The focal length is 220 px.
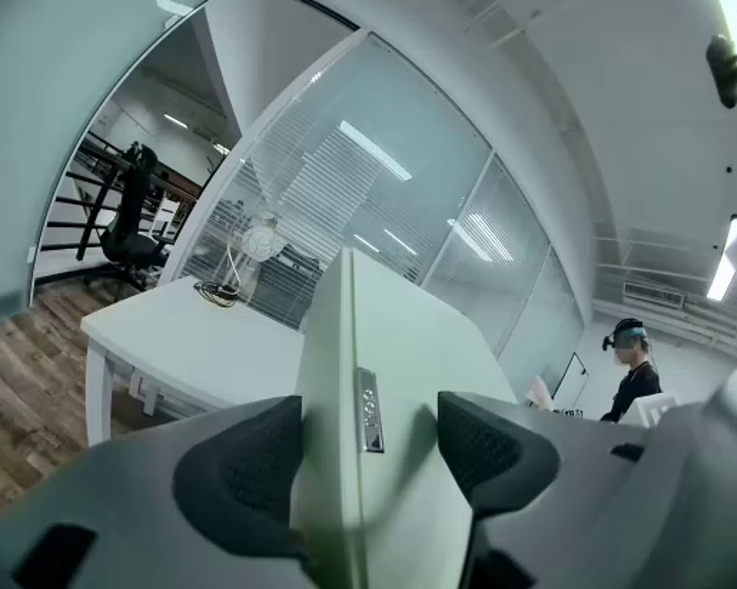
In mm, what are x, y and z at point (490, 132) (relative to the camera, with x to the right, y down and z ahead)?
(776, -1040, 1079)

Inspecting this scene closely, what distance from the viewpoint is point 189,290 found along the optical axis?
0.602m

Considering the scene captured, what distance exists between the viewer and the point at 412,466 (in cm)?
7.2

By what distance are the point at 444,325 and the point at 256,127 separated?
3.305 feet

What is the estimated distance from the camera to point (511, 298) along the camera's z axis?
1.441 m

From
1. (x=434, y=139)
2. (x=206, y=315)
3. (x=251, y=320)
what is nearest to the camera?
(x=206, y=315)

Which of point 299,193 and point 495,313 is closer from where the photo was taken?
point 299,193

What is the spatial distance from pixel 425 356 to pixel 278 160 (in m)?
0.960

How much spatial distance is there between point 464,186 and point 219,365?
1359 mm

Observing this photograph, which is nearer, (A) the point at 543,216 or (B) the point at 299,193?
(B) the point at 299,193

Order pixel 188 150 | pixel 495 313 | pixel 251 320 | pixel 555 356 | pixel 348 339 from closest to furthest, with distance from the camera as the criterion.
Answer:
pixel 348 339 < pixel 251 320 < pixel 495 313 < pixel 555 356 < pixel 188 150

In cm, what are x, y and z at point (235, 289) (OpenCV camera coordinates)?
(-55.1, -2.0, 81.5)

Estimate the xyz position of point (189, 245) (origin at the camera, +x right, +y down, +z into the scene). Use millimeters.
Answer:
(-700, -193, 695)

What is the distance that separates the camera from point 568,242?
159.7cm

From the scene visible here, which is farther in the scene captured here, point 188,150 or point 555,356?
point 188,150

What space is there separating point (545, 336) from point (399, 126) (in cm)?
221.5

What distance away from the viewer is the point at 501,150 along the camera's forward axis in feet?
3.796

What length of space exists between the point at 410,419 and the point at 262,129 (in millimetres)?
1043

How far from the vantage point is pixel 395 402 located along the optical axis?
89mm

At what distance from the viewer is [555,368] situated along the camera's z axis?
2070mm

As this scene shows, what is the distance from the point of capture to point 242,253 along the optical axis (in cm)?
79.8

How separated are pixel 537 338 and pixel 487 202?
1.403m

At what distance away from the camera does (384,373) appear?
9.6cm
